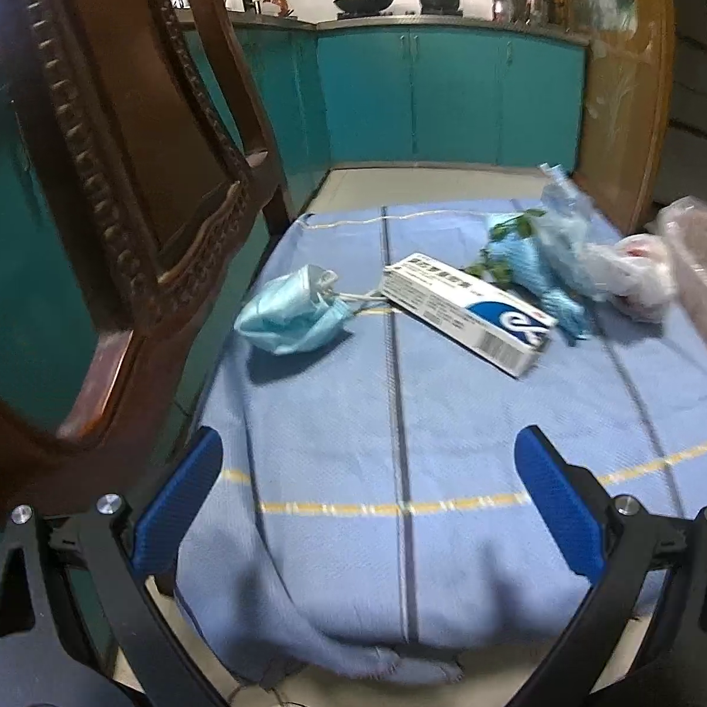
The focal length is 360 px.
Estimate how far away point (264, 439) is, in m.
0.212
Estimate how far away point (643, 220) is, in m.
1.078
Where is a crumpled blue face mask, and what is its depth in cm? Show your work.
Position in the image: (293, 315)
Edge pixels: (278, 277), (330, 341)
Apparent size = sqrt((330 - 278)^2 + (341 - 277)^2) = 82 px
True size ≈ 5.8 cm
Depth = focal length * true size / apparent size = 360 * 5.8 / 82 = 25.5 cm
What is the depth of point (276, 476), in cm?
19.2
